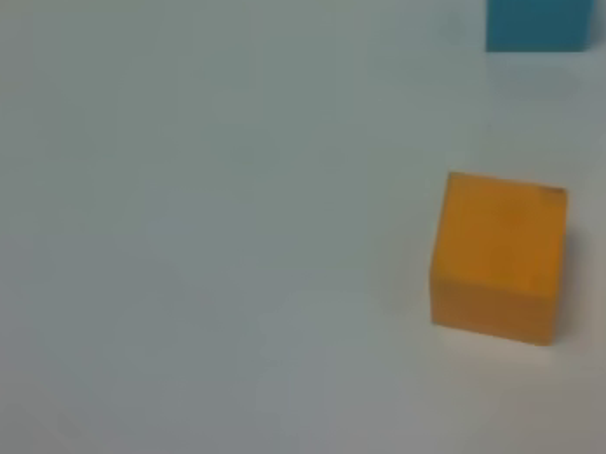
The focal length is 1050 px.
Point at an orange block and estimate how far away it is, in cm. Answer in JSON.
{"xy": [502, 227], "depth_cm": 35.1}
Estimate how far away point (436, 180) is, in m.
0.409
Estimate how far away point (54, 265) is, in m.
0.413
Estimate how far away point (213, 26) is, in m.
0.478
